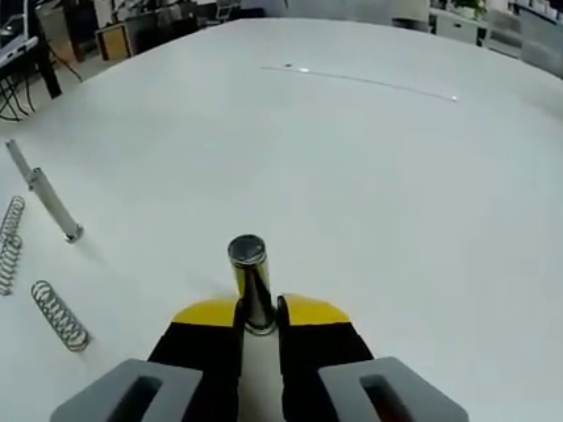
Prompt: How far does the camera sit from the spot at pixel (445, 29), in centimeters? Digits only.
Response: 181.7

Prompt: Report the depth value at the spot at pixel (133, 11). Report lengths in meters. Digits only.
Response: 3.609

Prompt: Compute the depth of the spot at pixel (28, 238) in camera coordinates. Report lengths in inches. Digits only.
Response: 6.1

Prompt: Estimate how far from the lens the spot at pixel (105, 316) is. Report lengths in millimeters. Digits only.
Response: 121

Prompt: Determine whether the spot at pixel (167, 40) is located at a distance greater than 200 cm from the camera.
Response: yes

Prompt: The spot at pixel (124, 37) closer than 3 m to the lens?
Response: no

